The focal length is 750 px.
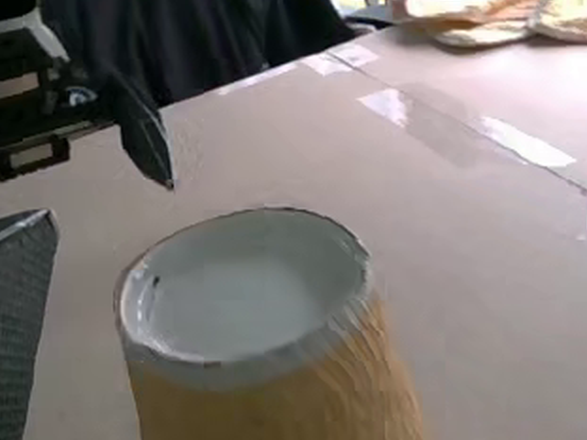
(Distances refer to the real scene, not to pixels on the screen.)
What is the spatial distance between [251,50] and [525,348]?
28.61 inches

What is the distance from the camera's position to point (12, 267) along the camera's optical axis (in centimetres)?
8.7

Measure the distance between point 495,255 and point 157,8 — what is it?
691 mm

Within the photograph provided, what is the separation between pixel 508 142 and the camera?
47.4 cm

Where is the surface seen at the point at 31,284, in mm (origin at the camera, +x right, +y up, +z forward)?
(-33, -8, 93)

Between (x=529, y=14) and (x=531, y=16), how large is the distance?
0.013 metres

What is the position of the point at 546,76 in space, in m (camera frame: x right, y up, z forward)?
(0.184, 0.105, 0.542)

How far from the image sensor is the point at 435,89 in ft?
1.876

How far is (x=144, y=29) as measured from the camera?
951 mm

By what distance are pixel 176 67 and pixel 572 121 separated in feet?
1.940

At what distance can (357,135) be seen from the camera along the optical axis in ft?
1.775

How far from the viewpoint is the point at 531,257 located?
370 millimetres

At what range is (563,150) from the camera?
17.63 inches

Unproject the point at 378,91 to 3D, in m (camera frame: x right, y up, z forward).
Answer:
(0.068, 0.104, 0.598)

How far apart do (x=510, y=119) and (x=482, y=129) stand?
2.0cm

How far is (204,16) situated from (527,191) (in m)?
0.640

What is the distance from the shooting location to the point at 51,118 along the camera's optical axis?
328 millimetres

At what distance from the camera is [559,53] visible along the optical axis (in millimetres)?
566
